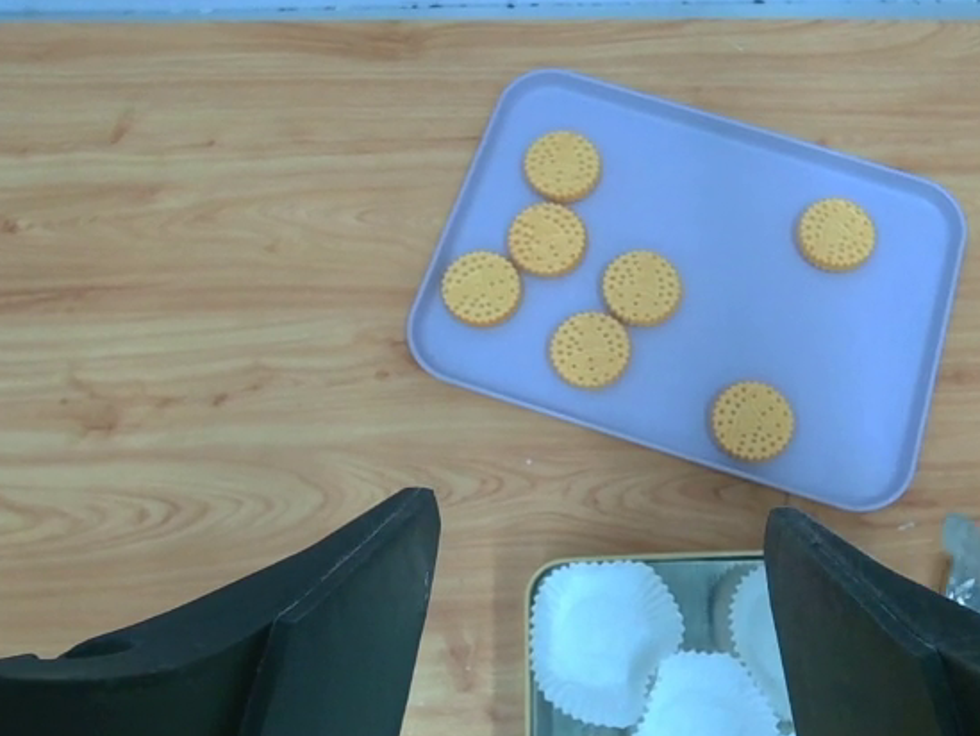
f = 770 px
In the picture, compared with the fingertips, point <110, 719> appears lower.
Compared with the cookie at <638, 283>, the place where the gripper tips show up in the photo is lower.
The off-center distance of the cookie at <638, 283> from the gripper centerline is 17 mm to the right.
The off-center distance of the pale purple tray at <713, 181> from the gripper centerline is 65 mm to the right.
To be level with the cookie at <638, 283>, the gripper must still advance 282 mm.
